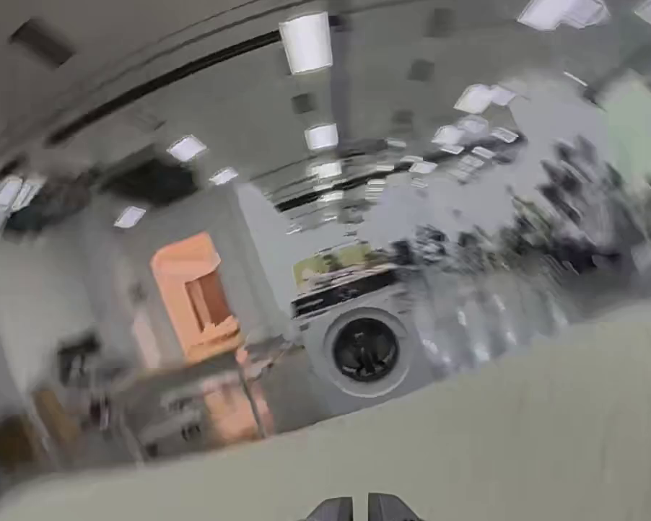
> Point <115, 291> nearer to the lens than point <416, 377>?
no
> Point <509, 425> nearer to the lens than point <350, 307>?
yes
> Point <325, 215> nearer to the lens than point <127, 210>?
no
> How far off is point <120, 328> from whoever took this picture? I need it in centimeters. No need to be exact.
636 centimeters
